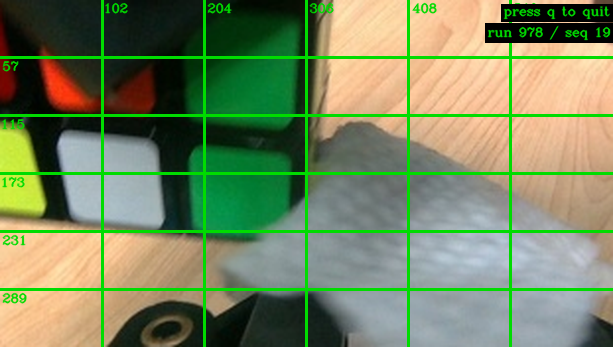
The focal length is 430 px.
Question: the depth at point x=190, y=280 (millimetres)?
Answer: 185 mm or so.

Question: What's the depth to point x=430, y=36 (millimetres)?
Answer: I'd say 290 mm.

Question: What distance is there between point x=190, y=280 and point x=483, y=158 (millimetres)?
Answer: Close to 148 mm.

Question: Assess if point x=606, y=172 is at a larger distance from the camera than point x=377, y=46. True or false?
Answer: False.

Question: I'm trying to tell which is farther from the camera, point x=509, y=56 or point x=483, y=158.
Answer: Farther: point x=509, y=56

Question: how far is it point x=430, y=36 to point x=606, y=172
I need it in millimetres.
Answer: My estimate is 149 mm.

